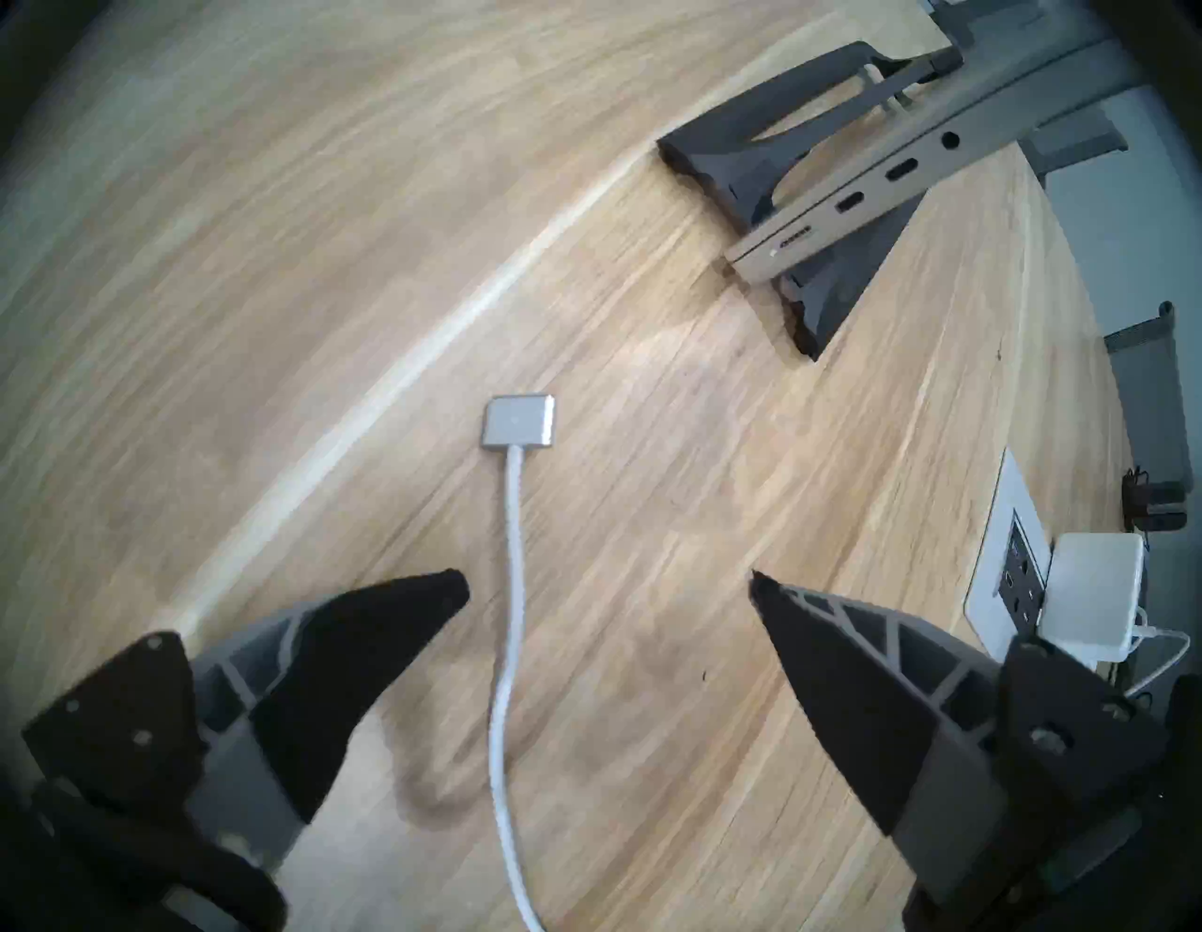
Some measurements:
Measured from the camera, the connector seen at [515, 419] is 0.11m away.
